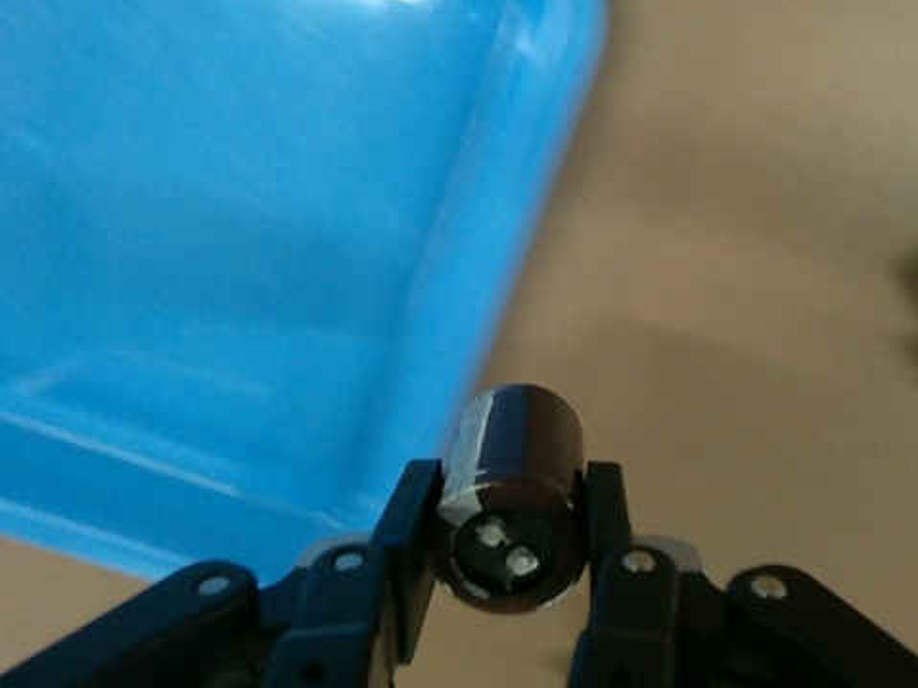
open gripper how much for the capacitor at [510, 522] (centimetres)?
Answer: 2.7 cm.
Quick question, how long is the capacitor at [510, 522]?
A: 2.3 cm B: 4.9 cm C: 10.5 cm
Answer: B
